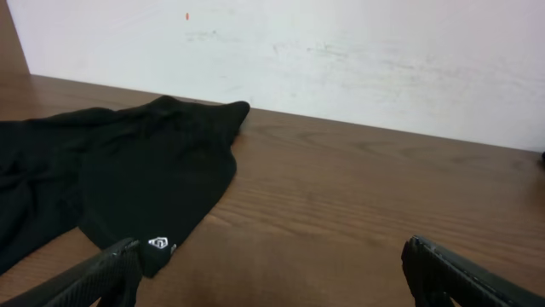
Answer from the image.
distance from fingertips to the white logo located at (159, 242) (centimeters)? Digits only.
22.0
